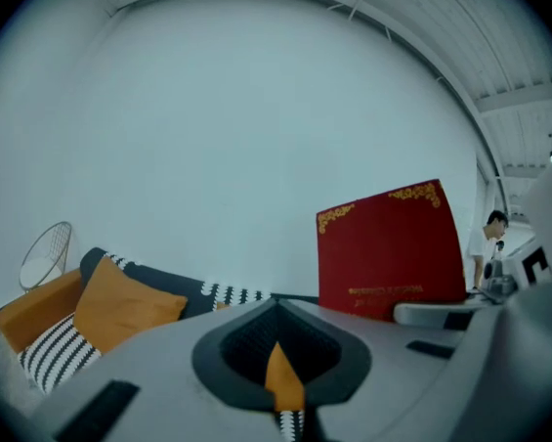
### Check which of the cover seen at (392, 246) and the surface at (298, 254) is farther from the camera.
The surface at (298, 254).

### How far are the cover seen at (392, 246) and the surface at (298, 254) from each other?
50.8 cm.

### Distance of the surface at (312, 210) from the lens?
62.8 cm.

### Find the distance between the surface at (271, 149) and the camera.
58.2 cm.

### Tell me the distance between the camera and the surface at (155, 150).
51.6 cm.

